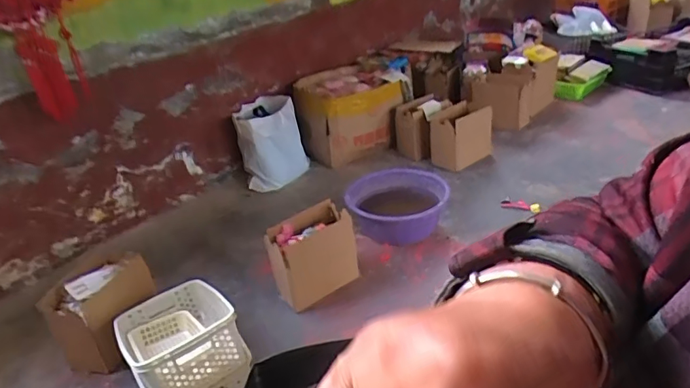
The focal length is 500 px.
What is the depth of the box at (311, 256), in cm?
122.6
